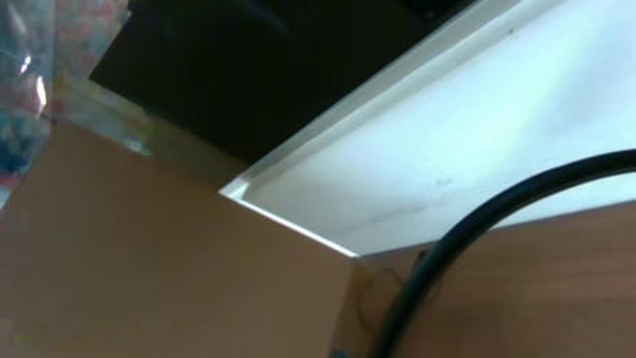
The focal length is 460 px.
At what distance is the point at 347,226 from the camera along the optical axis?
1073 mm

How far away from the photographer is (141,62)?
107.7 cm

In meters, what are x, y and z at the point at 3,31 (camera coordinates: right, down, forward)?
(-1.300, -0.609, 2.062)

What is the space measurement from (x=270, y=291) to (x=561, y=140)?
0.752 meters

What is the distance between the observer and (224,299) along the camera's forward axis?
1.044 m

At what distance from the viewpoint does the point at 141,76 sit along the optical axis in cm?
109.6

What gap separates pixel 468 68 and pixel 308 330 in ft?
2.642

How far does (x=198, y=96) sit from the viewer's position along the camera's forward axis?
1.116 meters

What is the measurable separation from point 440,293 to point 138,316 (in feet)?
2.011

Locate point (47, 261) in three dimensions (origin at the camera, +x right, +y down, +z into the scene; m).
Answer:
(-0.506, 0.157, 0.900)

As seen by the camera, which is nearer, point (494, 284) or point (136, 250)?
point (494, 284)

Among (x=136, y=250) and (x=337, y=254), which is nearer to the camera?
(x=136, y=250)

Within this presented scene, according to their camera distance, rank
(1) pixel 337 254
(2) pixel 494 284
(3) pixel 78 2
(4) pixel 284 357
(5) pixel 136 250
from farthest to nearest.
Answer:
(3) pixel 78 2 → (1) pixel 337 254 → (4) pixel 284 357 → (5) pixel 136 250 → (2) pixel 494 284

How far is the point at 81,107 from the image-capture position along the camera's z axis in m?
2.295

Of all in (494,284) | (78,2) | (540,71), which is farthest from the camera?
(78,2)

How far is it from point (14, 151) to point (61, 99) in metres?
0.310

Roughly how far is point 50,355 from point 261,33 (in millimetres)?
752

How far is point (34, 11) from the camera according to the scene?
195.7 cm

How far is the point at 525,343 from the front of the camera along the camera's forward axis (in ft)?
2.223

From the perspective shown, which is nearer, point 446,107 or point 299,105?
point 446,107

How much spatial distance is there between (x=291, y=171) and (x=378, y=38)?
0.362 m

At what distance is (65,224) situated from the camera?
3.067 feet

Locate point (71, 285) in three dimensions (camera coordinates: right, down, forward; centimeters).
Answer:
(-46.8, 20.4, 90.6)
